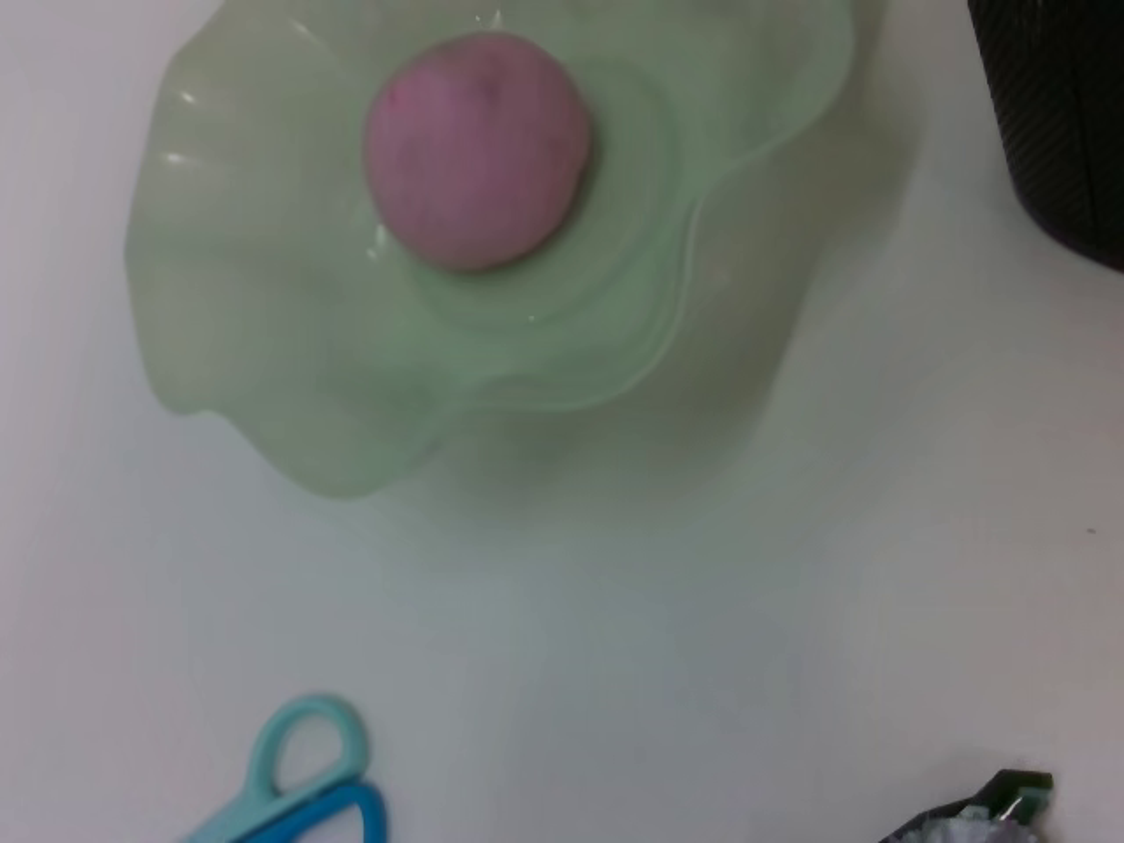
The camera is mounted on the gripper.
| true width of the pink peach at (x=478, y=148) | 0.064 m |
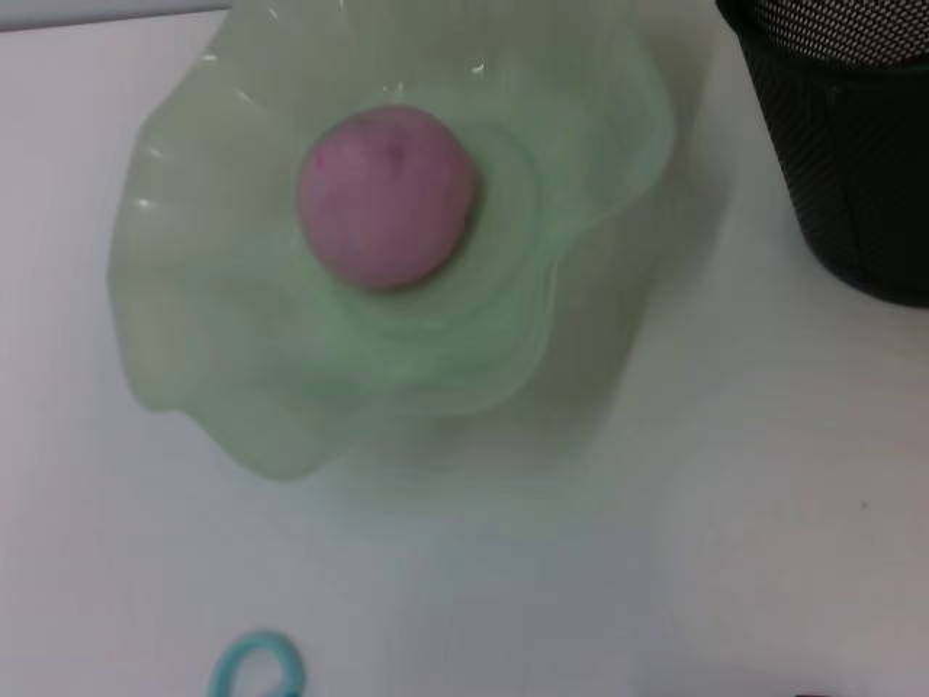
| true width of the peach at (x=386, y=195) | 0.065 m |
